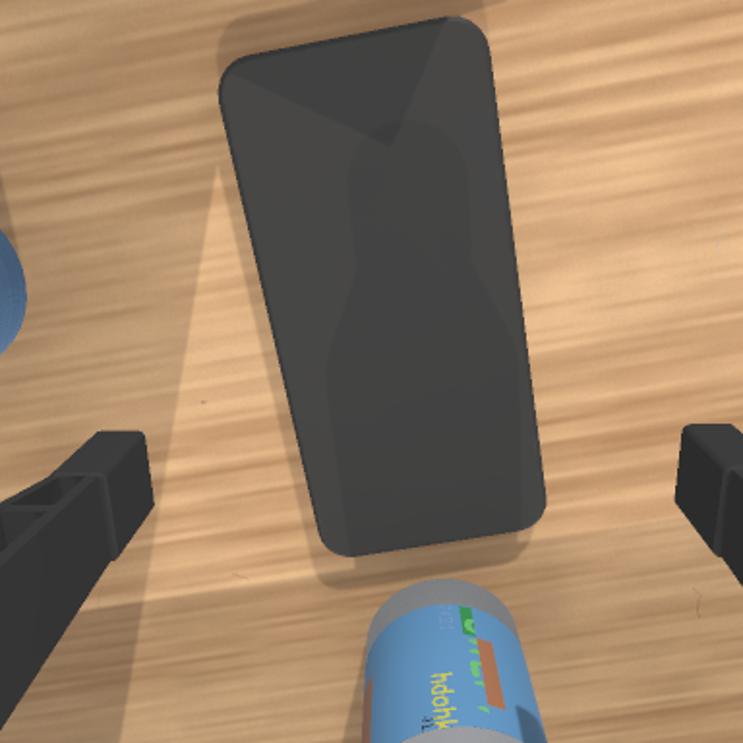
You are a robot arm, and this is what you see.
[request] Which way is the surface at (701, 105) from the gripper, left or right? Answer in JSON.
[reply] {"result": "right"}
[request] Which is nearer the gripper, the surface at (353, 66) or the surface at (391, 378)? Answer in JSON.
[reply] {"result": "surface at (391, 378)"}
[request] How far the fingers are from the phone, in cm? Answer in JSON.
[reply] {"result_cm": 8.7}
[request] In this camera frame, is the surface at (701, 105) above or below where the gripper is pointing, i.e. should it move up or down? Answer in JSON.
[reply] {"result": "up"}
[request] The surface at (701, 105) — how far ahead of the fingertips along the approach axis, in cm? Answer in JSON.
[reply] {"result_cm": 9.6}
